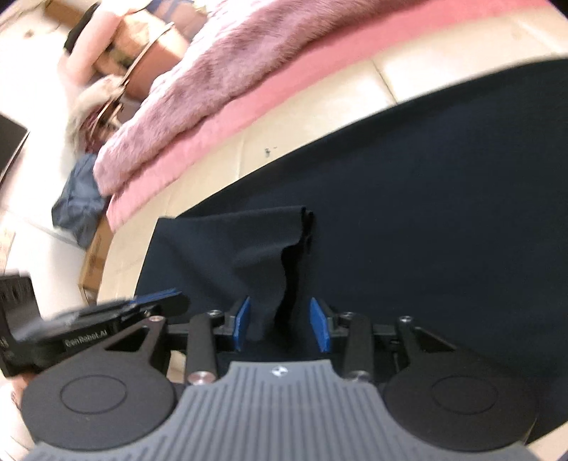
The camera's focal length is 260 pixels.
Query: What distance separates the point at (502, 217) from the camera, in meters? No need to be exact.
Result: approx. 0.11 meters
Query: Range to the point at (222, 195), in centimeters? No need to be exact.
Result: approx. 29 centimeters
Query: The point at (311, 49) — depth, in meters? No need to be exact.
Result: approx. 0.29 meters
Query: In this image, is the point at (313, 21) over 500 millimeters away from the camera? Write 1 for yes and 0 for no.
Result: 0
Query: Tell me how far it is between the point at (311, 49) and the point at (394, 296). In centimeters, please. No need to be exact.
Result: approx. 33 centimeters
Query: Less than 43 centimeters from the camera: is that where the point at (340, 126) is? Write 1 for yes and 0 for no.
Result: 1
